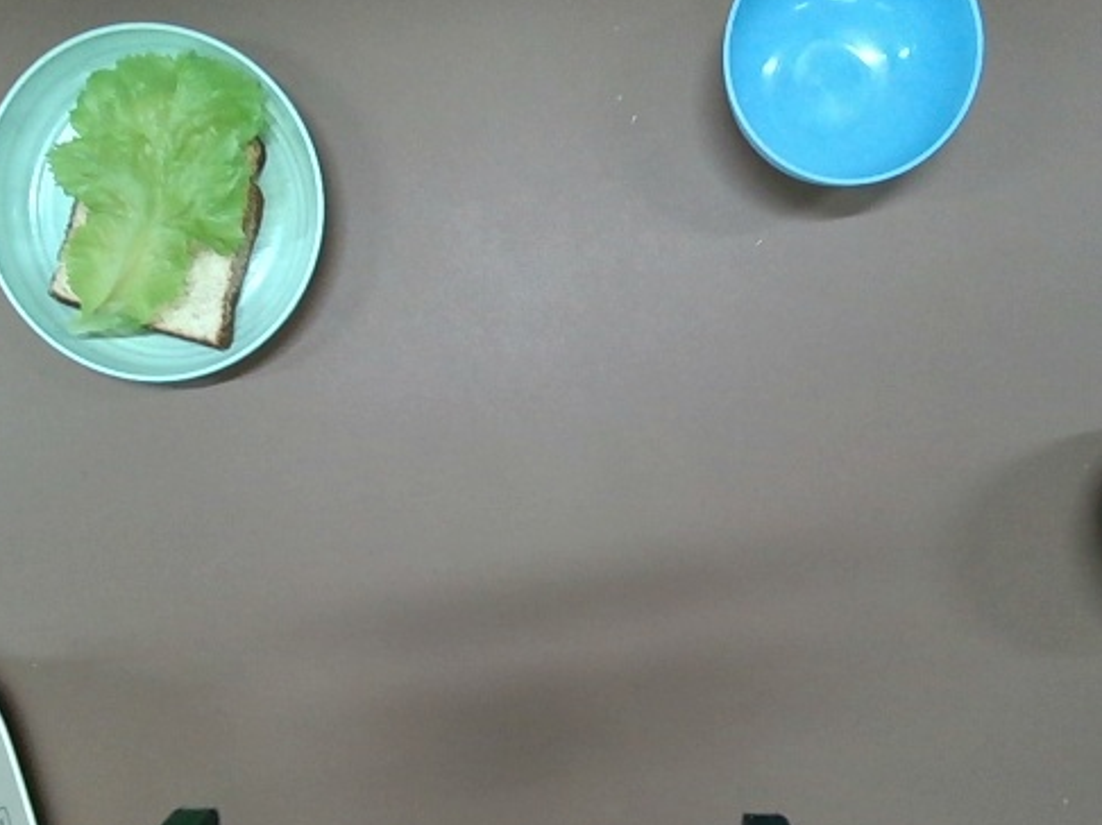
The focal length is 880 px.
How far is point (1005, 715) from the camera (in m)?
0.546
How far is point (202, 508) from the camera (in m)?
0.545
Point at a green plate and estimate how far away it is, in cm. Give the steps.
Position in the image: (21, 198)
Opposite edges: (150, 23), (150, 381)
Span in pixels = 381 - 23 = 358 px
Physical span: about 20.4 cm
Distance = focal length * physical span / span in pixels = 880 * 20.4 / 358 = 50.1 cm
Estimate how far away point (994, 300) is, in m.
0.517
